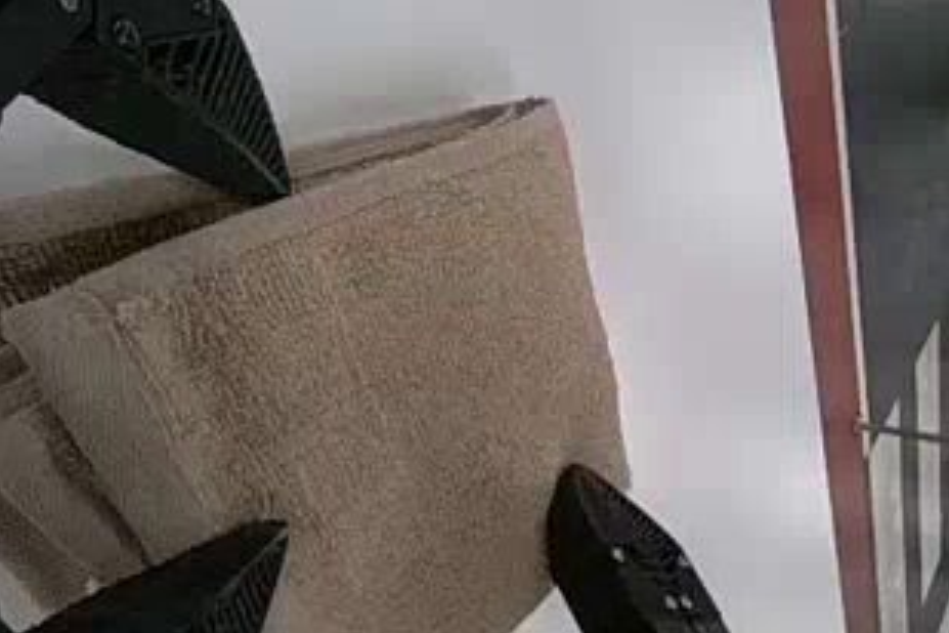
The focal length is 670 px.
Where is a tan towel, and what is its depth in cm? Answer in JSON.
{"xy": [327, 370], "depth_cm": 19.1}
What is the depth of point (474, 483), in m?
0.236
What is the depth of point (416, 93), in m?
0.247
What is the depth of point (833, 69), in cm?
270.7
